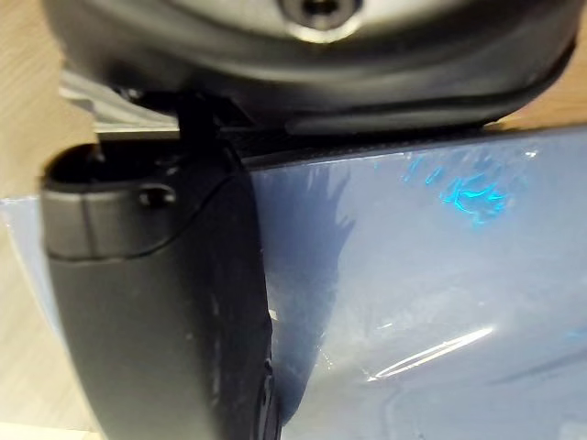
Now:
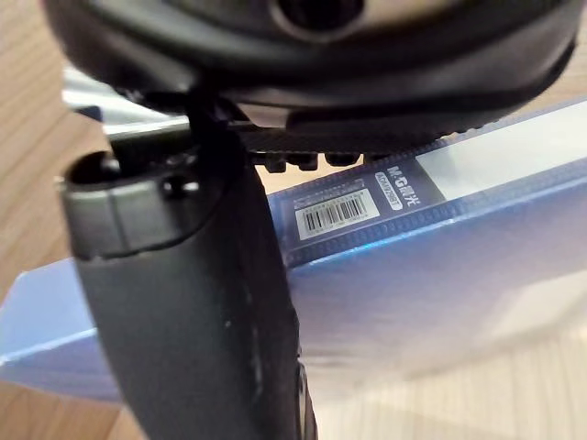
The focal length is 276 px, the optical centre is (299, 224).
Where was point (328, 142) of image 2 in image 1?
on the gripper
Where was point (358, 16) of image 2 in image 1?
on the gripper
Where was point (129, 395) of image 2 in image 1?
on the gripper
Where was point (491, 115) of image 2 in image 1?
on the gripper
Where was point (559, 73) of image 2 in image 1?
on the gripper
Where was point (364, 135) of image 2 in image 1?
on the gripper
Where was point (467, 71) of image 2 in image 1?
on the gripper
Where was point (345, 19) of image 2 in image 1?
on the gripper
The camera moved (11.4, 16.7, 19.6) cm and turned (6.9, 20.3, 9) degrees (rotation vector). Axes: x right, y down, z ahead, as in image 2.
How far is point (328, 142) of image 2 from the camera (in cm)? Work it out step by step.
In image 1: it moves with the camera, so can't triangulate
Depth ≈ 7.1 cm
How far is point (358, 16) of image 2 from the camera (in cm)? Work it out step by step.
In image 1: it moves with the camera, so can't triangulate
Depth ≈ 4.0 cm
